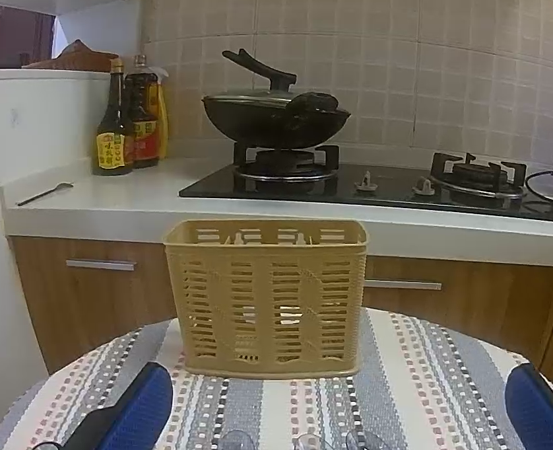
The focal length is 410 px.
Operator: Give the depth of the spot at pixel (x=63, y=8) relative to the camera.
Robot: 39 inches
Operator: Depth to the spot at pixel (x=499, y=80), please.
Robot: 38 inches
Operator: For this image, is the spot at pixel (x=417, y=413) less than 20 inches away from the camera?
Robot: yep
Operator: Measure the straight-line distance from the spot at pixel (x=309, y=6) to the spot at pixel (x=499, y=80).
Robot: 22 inches
Operator: Can you tell how far the spot at pixel (x=516, y=103) is from the camera?
Robot: 38 inches
Operator: Distance between the spot at pixel (x=375, y=445) and the spot at pixel (x=63, y=8) please
Robot: 53 inches
Operator: Along the viewing direction, how far away is the spot at pixel (x=304, y=310)?
Robot: 14 inches
Operator: Is the spot at pixel (x=309, y=6) nearer than 66 inches to the camera or not?
Robot: yep
